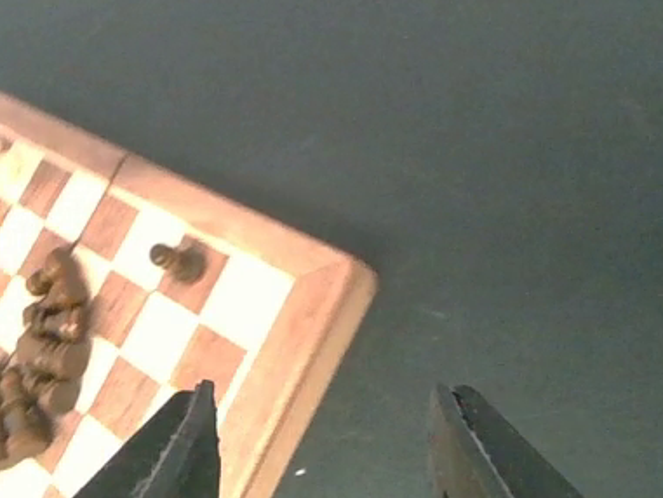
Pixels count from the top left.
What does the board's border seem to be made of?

Light brown wood

Which one is closer up, the spot at (x=486, y=490) or the spot at (x=140, y=185)?

the spot at (x=486, y=490)

What is the true 3D distance from the black table seen at (x=538, y=28) to the spot at (x=294, y=108)? (Unit: millimetres)

120 millimetres

Estimate the distance from the camera to the black table seen at (x=538, y=28). (Unit: millimetres)

296 millimetres

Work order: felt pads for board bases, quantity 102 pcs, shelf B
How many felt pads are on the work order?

The work order lists 102 pcs of felt pads.

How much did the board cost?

Can't tell from the photo

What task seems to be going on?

A gripper seems to be handling or arranging chess pieces on a chessboard.

